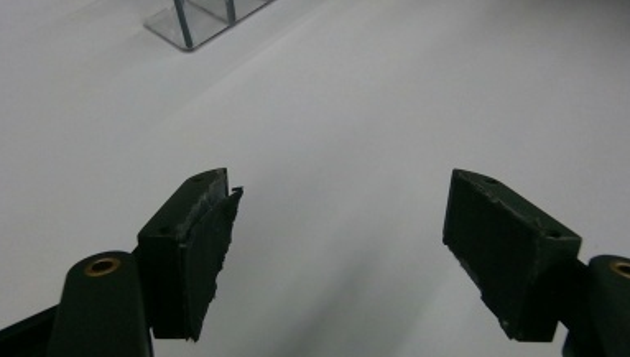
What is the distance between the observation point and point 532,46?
0.868 ft

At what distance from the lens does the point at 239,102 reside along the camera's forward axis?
230 millimetres

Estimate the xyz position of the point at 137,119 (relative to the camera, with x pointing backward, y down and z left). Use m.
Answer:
(-0.222, -0.037, 0.112)

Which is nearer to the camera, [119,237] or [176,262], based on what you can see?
[176,262]

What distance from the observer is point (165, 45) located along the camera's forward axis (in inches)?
10.23

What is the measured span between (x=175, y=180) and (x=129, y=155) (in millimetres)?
35

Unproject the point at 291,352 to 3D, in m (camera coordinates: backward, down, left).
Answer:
(-0.153, 0.074, 0.010)

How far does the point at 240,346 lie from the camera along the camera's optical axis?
0.153 metres

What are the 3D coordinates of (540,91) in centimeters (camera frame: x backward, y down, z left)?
(-24.0, -5.9, -15.1)

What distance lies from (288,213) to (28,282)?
0.128m

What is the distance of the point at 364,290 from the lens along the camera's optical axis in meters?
0.167

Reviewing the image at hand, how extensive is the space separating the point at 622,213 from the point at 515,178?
0.054 m

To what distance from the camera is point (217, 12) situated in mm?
252

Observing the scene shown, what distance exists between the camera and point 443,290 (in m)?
0.168

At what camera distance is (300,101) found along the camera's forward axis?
0.761ft

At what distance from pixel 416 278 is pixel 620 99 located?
0.194 m

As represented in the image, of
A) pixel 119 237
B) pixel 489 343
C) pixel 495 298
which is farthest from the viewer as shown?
pixel 119 237

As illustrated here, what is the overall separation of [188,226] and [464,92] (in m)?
0.218

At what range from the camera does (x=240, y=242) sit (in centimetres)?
17.9

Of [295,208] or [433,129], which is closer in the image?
[295,208]

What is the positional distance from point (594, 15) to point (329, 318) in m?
0.316

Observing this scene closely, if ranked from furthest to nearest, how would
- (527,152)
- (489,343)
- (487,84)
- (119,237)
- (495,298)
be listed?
(487,84)
(527,152)
(119,237)
(489,343)
(495,298)
